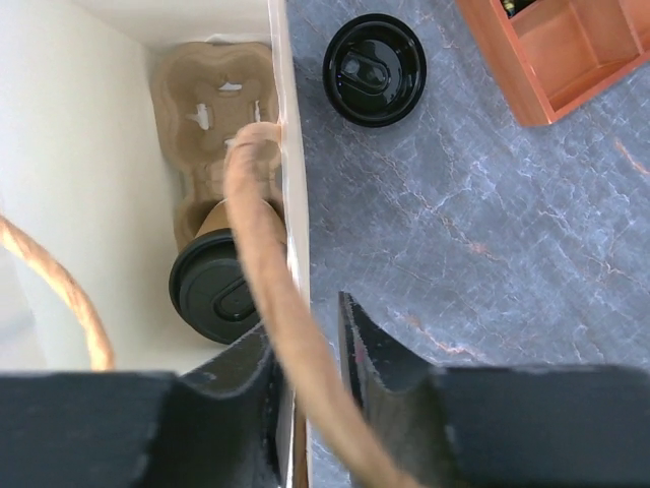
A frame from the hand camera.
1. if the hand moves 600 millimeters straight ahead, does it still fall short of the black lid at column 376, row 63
no
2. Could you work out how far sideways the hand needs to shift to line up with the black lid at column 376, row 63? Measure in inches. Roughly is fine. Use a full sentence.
The left/right displacement of the black lid at column 376, row 63 relative to the tool tip is 2 inches to the right.
